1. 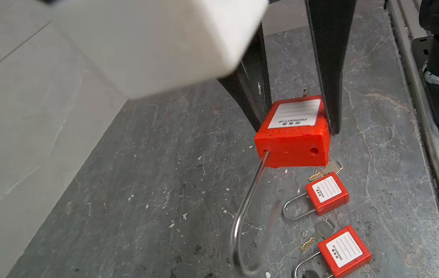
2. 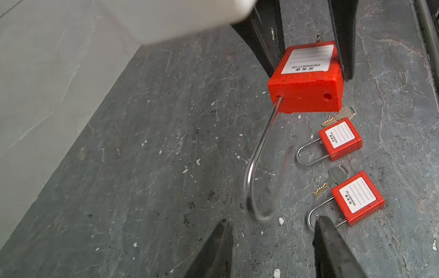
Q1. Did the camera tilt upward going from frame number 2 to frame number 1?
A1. yes

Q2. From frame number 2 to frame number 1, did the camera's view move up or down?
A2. up

